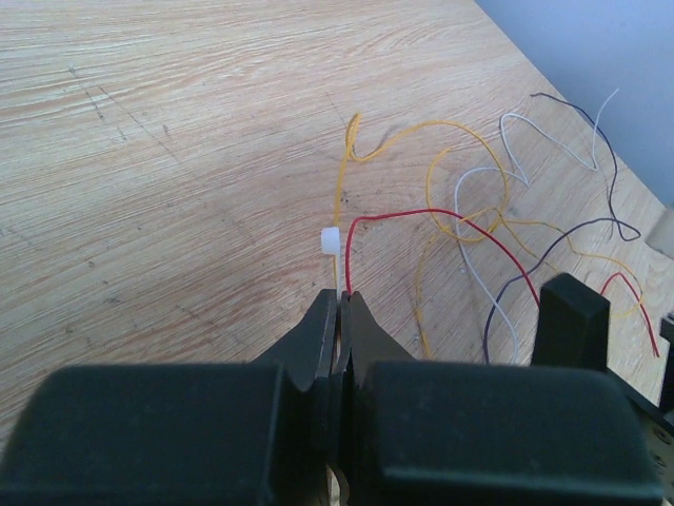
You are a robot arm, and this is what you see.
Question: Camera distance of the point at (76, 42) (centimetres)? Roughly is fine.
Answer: 20 centimetres

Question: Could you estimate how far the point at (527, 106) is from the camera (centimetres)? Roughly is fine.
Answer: 46 centimetres

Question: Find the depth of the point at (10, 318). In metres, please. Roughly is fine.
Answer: 0.14 metres

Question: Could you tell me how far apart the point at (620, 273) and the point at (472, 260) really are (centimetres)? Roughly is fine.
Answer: 20 centimetres

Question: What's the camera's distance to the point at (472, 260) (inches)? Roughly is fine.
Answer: 11 inches

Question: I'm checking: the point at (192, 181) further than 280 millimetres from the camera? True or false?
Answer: false

